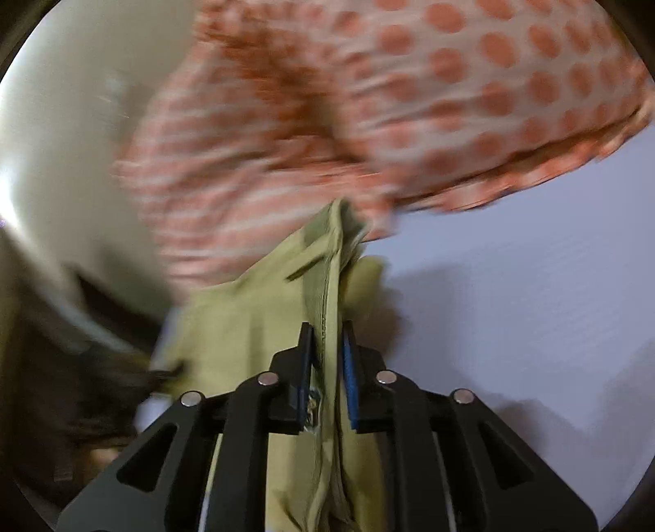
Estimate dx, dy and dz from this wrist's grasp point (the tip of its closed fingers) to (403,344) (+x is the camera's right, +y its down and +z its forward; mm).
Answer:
(54, 19, 42)

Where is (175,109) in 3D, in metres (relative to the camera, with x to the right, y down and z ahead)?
(-0.243, -0.254, 0.289)

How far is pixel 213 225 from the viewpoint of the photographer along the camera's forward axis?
1.249 feet

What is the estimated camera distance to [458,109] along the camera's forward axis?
0.149 meters

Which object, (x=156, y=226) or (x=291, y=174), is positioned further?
(x=156, y=226)

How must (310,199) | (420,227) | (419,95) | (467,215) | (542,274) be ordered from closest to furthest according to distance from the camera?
1. (542,274)
2. (419,95)
3. (467,215)
4. (420,227)
5. (310,199)

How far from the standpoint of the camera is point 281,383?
77 millimetres

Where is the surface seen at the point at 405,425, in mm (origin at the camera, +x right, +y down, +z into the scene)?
(21, 42, 56)

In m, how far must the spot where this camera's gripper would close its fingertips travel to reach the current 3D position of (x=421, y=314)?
0.083

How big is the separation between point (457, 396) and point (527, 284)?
114 mm

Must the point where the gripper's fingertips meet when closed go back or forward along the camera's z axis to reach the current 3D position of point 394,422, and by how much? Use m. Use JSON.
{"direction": "back", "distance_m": 0.071}

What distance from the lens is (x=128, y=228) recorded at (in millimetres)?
636

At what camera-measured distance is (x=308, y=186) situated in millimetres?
323

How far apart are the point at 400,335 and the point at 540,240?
13.0cm

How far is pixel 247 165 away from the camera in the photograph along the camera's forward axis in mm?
348

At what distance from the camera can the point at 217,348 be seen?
21.6 cm

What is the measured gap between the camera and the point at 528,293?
0.124 m

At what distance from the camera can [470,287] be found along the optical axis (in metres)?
0.159

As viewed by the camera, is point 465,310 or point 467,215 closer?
point 465,310

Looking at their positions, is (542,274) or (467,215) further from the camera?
(467,215)

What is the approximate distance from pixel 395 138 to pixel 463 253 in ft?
0.383

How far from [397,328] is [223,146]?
1.125 ft

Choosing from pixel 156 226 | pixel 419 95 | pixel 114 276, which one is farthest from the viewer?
pixel 114 276

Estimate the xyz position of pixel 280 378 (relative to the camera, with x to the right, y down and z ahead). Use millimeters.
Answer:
(-16, 38, 79)

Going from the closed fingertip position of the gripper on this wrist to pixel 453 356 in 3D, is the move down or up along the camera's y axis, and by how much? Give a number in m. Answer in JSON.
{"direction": "down", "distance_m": 0.020}

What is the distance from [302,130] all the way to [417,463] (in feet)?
1.318

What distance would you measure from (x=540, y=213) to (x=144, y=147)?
1.987ft
